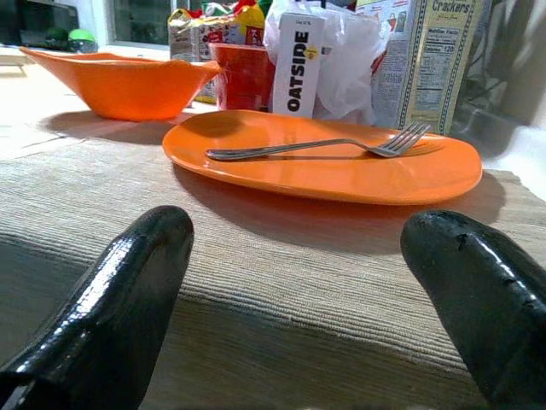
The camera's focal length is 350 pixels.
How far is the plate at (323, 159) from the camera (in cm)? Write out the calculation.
Physical size: about 20.7 cm
Edges: (163, 140), (480, 179)
Size in pixels = sqrt((480 - 163)^2 + (179 - 140)^2) = 319 px
Distance = focal length * physical size / size in pixels = 350 * 20.7 / 319 = 22.7 cm
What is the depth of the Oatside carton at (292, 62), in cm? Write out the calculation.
Physical size: about 4.6 cm
Edges: (277, 61), (319, 66)
Size in pixels = sqrt((319 - 277)^2 + (66 - 61)^2) = 42 px
Distance = focal length * physical size / size in pixels = 350 * 4.6 / 42 = 38.3 cm
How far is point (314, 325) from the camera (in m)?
0.102
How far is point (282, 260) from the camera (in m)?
0.130
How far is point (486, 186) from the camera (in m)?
0.246
